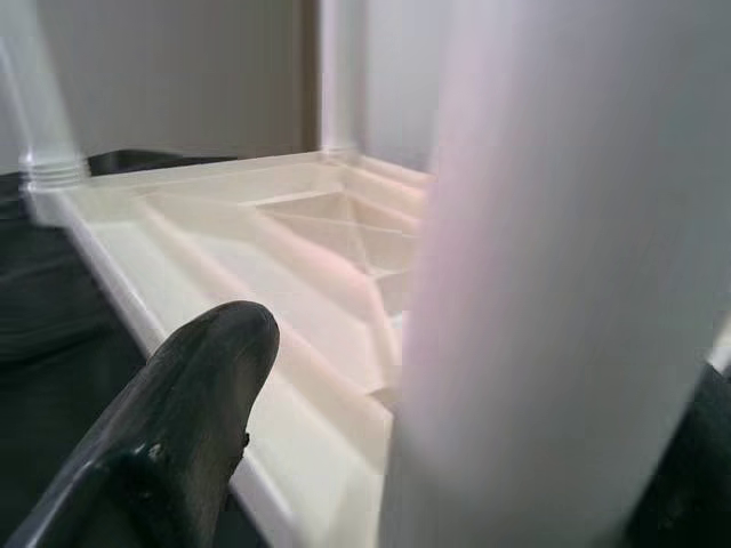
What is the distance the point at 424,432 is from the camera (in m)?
0.07

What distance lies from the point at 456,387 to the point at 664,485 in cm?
3.1

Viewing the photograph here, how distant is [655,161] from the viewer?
0.173ft

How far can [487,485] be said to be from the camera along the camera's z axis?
0.201ft

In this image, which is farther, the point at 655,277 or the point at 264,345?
the point at 264,345

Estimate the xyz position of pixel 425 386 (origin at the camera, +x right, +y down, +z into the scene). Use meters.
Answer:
(0.009, 0.017, 0.065)

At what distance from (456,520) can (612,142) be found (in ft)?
0.18

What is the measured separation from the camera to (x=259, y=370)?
0.09m

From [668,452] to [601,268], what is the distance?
28 millimetres

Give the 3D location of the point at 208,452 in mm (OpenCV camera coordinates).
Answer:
(-22, 26, 65)

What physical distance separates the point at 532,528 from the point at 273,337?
0.06 m

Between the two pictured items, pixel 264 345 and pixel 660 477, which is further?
pixel 264 345

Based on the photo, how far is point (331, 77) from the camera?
1.758 ft

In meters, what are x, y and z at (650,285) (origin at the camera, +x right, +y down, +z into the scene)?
(0.035, 0.002, 0.055)

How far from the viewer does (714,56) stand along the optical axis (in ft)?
0.16

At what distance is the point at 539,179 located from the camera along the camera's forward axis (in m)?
0.06

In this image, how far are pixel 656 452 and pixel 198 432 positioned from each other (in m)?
0.06

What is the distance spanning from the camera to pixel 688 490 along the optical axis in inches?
2.31

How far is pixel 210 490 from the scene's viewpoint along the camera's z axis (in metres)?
0.07

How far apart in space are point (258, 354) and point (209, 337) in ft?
0.04

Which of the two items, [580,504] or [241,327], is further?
[241,327]
